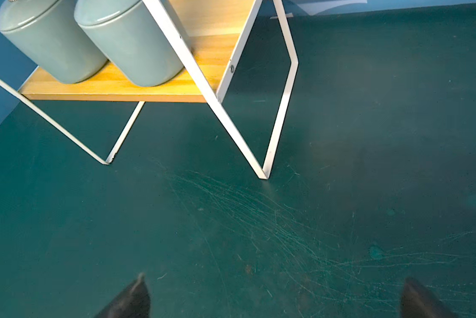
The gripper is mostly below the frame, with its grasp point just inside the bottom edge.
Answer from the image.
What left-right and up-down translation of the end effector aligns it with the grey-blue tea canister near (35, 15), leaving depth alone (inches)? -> Approximately 9.0 in to the left and 2.6 in up.
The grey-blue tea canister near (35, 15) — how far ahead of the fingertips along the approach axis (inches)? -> 9.3 in ahead.
